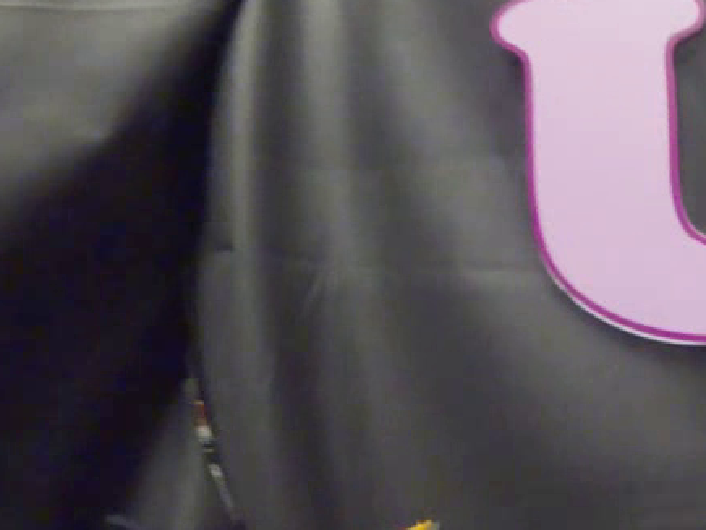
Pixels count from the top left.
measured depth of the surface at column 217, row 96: 41 cm
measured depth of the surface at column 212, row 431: 42 cm
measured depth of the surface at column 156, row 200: 39 cm
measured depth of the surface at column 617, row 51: 30 cm
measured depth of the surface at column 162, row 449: 40 cm
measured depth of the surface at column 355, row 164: 41 cm
